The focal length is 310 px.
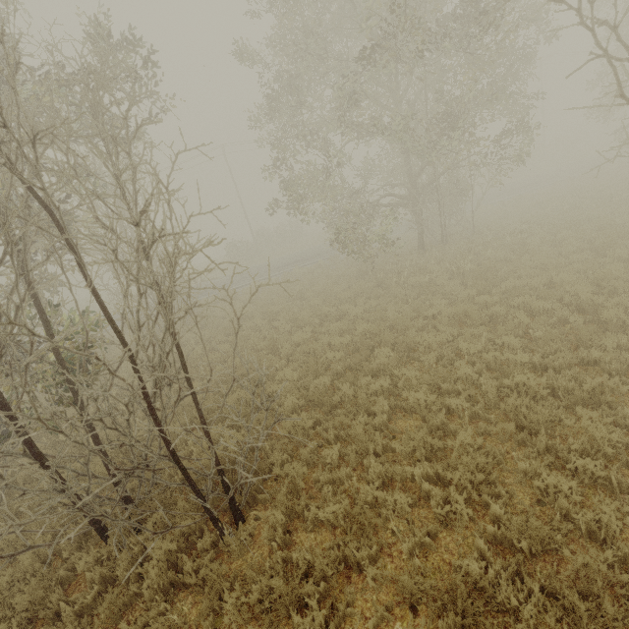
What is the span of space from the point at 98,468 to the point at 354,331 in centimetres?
758

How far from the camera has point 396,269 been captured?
50.6ft

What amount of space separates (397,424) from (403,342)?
3.02m

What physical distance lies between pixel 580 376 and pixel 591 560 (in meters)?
3.64

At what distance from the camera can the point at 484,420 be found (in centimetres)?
595

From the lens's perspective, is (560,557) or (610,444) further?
(610,444)

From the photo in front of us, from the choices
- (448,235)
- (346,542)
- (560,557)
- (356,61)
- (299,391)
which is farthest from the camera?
(448,235)

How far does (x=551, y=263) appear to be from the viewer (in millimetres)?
10977

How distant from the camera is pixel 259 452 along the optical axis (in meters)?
6.80

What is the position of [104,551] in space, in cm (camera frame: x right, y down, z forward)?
(-335, 379, 502)

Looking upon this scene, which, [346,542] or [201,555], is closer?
[346,542]

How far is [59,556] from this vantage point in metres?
5.66

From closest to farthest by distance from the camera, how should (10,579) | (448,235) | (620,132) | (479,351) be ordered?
(10,579)
(479,351)
(448,235)
(620,132)

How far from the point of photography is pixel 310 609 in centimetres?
377

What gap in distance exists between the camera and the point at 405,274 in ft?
45.8

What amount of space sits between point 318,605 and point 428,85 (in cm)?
1890

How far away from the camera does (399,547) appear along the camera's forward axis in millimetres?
4105

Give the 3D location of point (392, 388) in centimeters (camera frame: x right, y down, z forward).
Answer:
(179, 170, 720)

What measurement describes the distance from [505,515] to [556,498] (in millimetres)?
702

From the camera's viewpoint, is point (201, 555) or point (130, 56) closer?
point (201, 555)

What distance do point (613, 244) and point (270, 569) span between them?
13.9m

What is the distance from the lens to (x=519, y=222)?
1642 cm
